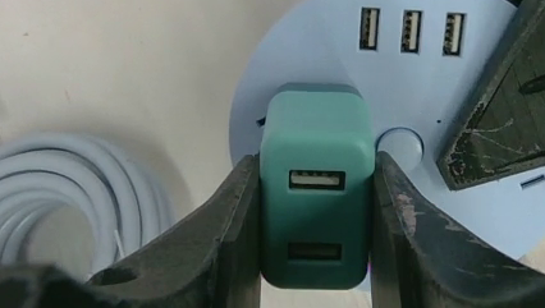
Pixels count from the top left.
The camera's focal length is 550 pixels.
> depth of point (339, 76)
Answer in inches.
6.2 in
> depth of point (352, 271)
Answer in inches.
5.0 in
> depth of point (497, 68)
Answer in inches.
5.5 in
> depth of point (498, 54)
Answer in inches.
5.6 in
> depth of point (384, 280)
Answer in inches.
3.8 in
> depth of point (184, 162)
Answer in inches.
11.3 in
